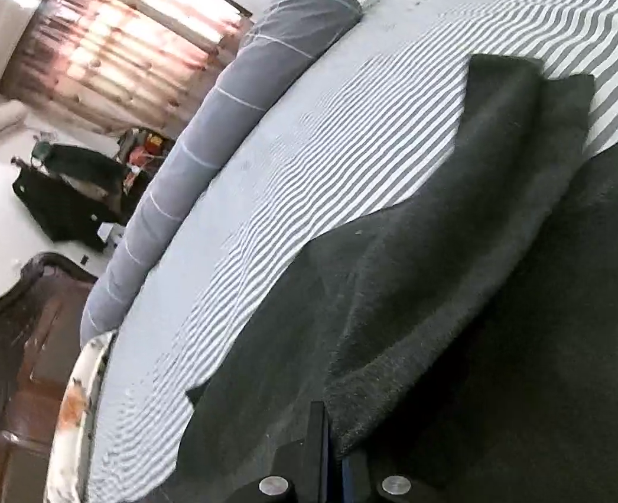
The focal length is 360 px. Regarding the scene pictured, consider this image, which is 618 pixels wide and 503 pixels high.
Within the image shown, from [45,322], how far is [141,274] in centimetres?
89.5

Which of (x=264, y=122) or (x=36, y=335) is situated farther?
(x=36, y=335)

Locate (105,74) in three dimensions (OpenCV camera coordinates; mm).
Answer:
(-1895, -1753, 2762)

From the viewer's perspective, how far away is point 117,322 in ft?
3.807

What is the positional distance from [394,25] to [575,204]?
1.903 feet

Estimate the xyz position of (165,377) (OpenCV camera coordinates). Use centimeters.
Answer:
(-21.7, 17.9, 49.0)

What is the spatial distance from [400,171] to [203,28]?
10.828ft

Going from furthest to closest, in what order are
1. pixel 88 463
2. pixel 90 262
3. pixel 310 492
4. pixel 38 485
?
1. pixel 90 262
2. pixel 38 485
3. pixel 88 463
4. pixel 310 492

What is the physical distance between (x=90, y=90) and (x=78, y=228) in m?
1.676

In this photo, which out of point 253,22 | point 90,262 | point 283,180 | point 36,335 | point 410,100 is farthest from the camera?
point 253,22

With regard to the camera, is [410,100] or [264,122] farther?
[264,122]

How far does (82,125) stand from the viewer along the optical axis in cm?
297.1

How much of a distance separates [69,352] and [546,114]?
183.6 centimetres

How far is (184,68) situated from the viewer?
9.583 ft

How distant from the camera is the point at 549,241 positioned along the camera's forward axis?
0.158 meters

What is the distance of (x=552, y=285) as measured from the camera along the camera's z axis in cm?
14.7

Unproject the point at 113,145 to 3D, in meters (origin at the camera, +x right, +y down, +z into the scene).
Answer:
(-1.876, -1.098, 3.085)

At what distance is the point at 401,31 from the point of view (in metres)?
0.527

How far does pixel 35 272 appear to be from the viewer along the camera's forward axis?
1660 millimetres

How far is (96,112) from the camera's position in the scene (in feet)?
9.660

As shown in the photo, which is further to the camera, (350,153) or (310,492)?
(350,153)

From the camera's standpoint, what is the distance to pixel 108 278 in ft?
3.737

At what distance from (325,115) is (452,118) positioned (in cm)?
28.3
